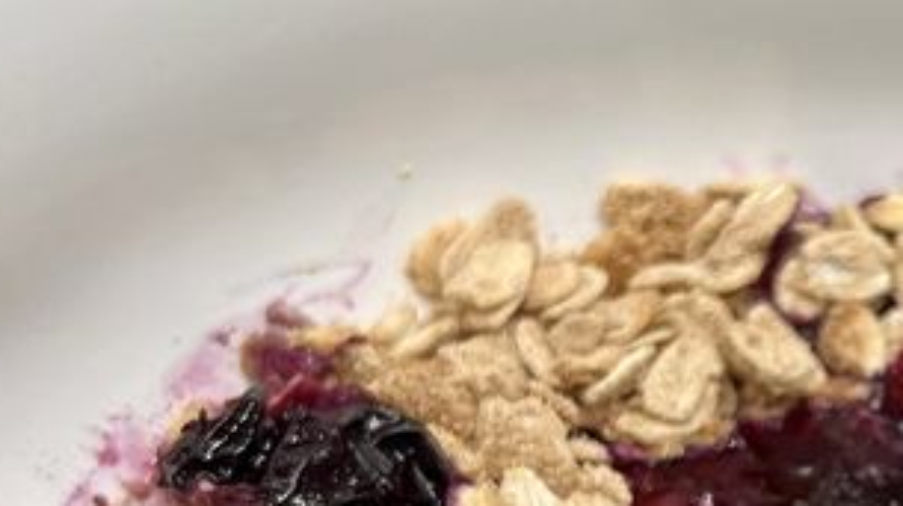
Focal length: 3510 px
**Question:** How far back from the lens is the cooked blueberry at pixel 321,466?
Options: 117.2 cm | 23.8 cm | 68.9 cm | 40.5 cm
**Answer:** 23.8 cm

